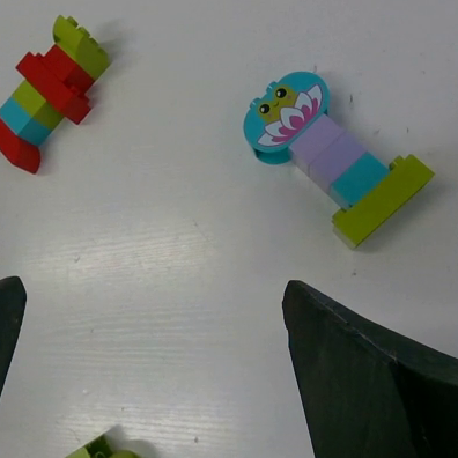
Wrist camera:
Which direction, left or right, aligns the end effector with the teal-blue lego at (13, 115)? left
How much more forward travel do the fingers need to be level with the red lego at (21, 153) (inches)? 8.1 in
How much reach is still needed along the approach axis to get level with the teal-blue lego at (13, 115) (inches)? 9.1 in
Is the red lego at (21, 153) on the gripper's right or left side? left
